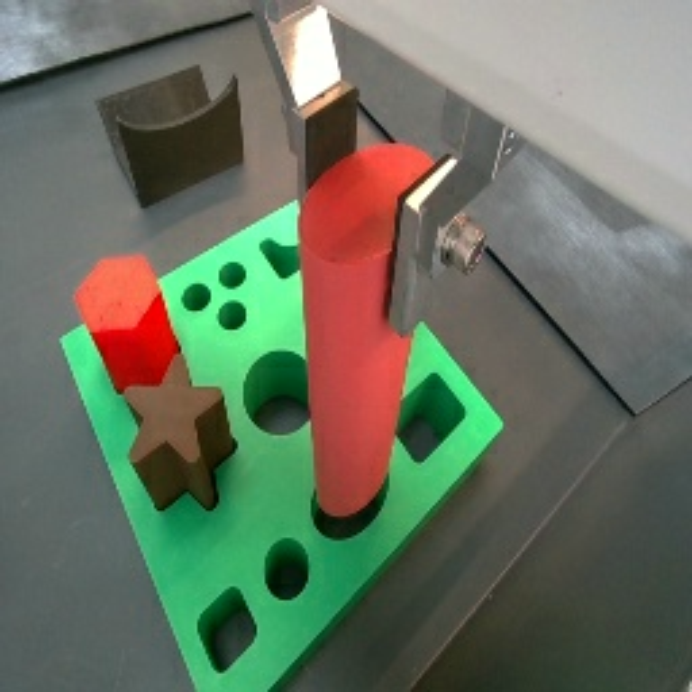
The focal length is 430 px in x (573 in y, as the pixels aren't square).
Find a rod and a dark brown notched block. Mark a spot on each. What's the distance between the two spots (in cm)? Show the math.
Rod: at (352, 339), depth ~ 14.2 cm
Dark brown notched block: at (168, 131), depth ~ 40.8 cm
Difference across the image ~ 23.0 cm
Depth difference = 40.8 - 14.2 = 26.6 cm
Distance = sqrt(difference across the image**2 + depth difference**2) = sqrt(23.0**2 + 26.6**2) = 35.2 cm
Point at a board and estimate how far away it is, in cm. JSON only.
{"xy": [460, 433], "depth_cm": 29.6}
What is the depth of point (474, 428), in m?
0.299
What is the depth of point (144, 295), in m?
0.262
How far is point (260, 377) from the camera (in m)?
0.323
